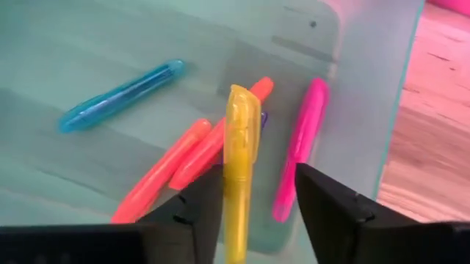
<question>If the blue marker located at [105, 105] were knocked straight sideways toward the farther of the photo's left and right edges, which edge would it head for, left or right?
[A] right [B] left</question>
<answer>A</answer>
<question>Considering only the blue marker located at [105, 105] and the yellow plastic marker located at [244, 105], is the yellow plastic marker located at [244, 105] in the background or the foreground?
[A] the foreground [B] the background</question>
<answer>A</answer>
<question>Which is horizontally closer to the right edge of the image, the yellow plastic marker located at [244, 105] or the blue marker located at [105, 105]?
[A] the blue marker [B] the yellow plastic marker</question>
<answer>B</answer>
